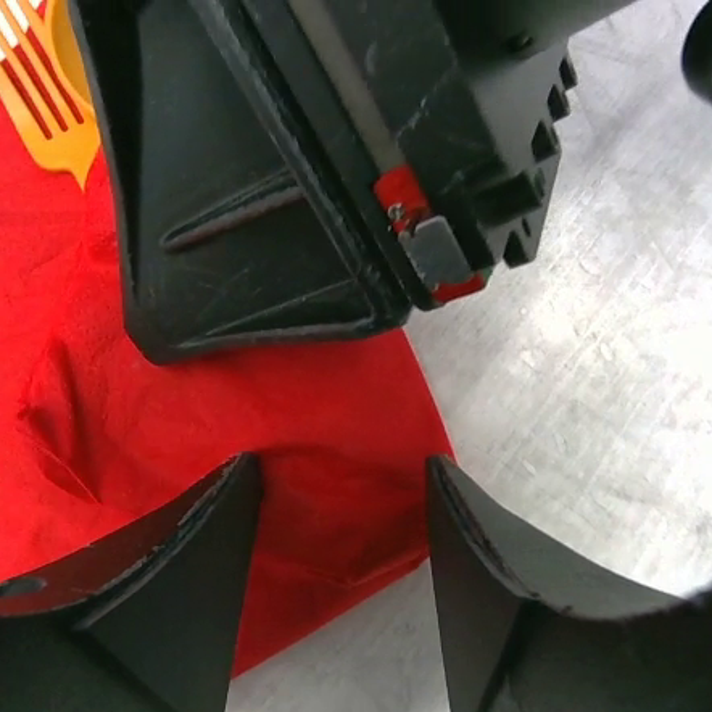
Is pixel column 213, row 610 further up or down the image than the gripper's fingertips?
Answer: Down.
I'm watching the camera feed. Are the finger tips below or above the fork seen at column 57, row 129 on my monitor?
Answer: Below.
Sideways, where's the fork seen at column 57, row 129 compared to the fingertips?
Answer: Left by 7.8 cm.
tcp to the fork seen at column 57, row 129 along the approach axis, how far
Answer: 7.8 cm.
